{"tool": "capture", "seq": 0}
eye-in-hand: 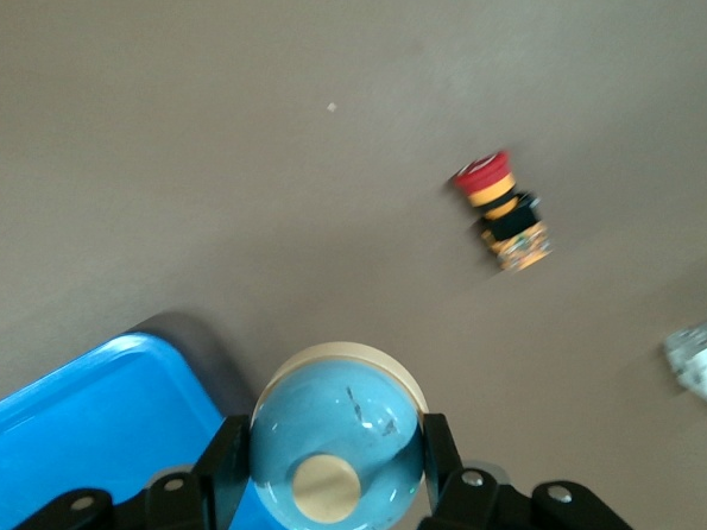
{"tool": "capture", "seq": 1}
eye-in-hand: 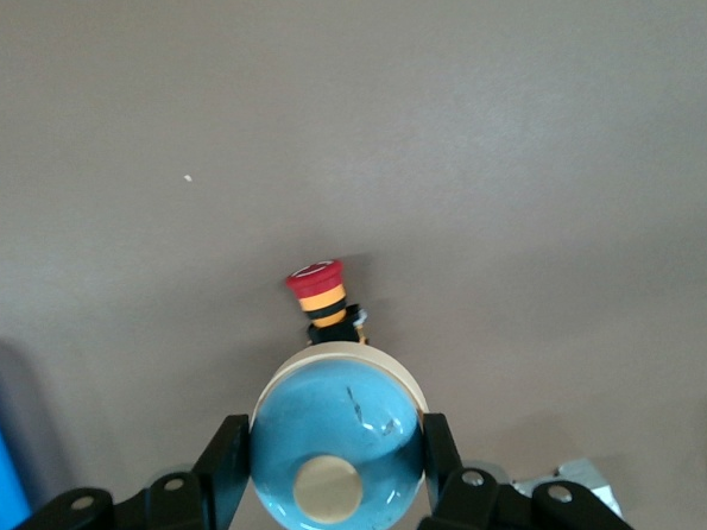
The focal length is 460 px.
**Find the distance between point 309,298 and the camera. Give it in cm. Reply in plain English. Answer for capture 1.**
29.2 cm from the camera.

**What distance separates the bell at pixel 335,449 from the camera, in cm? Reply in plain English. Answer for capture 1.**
The camera is 13.7 cm from the bell at pixel 335,449.

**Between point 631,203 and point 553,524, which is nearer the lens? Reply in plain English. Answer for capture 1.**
Going with point 553,524.

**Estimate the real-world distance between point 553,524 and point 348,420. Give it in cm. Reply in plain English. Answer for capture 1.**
Straight line: 6.3 cm.

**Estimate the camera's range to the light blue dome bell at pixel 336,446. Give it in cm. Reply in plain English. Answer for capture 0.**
The light blue dome bell at pixel 336,446 sits about 13.7 cm away.

